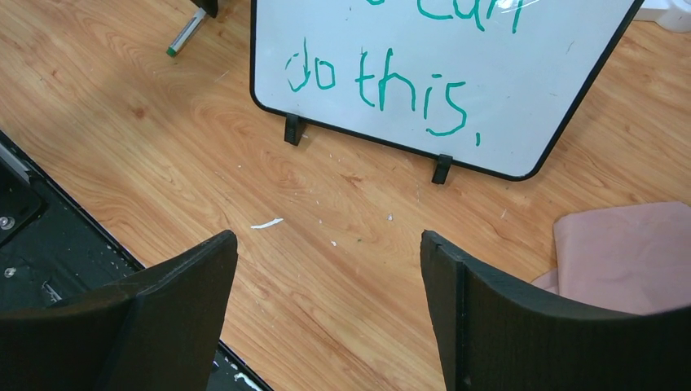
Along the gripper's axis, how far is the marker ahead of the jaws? 326 mm
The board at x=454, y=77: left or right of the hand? right
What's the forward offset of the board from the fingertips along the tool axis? 193 mm
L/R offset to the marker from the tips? 201 mm left
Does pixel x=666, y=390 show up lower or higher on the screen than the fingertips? lower
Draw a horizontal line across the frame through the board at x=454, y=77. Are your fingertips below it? yes
